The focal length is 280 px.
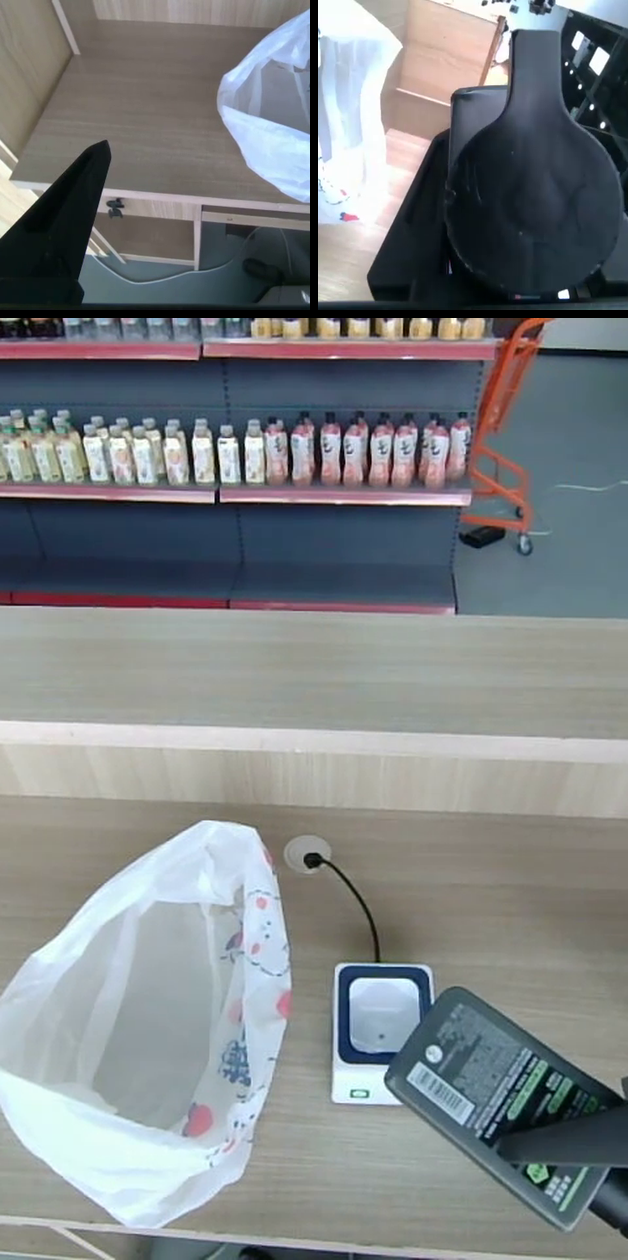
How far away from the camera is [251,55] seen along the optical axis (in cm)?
46.6

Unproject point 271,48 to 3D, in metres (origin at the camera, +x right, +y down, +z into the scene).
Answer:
(0.194, -0.178, 0.464)

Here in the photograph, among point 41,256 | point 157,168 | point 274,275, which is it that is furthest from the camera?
point 274,275

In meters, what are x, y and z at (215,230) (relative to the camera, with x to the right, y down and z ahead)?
(0.234, 0.299, 1.109)

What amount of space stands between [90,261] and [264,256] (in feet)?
2.151

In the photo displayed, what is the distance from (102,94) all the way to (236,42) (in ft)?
1.086

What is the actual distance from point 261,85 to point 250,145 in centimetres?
19.0

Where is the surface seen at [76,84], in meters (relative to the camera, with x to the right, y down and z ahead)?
(-0.159, -0.142, 0.607)

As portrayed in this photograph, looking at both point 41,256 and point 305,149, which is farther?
point 305,149

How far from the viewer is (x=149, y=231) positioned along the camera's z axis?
1.001m

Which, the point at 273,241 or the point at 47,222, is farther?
the point at 273,241

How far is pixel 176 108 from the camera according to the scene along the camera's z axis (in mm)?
547

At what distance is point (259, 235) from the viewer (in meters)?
1.074

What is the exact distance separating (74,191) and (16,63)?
49.7 cm

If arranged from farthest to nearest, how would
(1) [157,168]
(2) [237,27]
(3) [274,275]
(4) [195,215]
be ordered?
(3) [274,275] → (2) [237,27] → (4) [195,215] → (1) [157,168]

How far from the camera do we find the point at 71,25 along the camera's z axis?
61.0cm

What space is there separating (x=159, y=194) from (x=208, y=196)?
0.254 ft

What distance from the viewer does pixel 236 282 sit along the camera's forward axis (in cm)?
99.4

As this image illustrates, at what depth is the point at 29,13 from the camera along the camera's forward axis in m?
0.526

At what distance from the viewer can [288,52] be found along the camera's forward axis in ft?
1.718

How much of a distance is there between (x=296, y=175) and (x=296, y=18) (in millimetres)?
261

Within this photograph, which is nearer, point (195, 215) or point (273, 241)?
point (195, 215)

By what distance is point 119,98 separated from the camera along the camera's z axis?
1.884 feet
